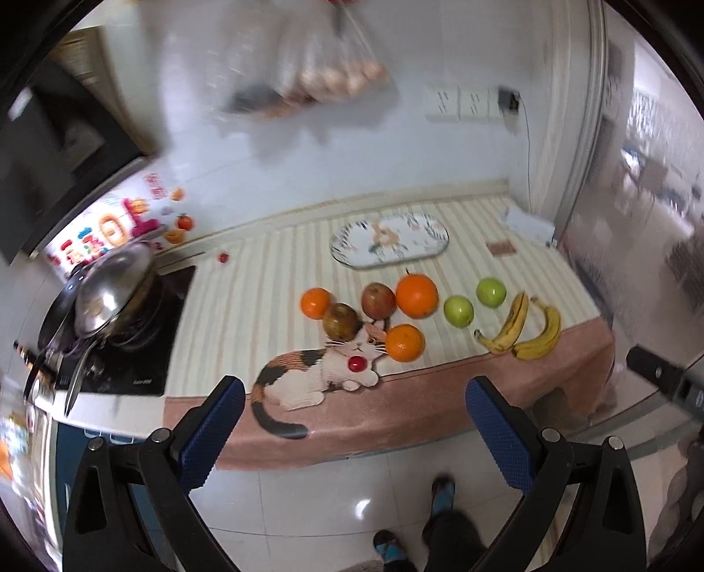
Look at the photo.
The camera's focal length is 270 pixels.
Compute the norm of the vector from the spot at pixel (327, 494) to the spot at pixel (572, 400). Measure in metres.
0.989
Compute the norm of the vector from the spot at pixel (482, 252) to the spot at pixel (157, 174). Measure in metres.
0.846
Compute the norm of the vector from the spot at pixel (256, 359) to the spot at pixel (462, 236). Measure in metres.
0.540
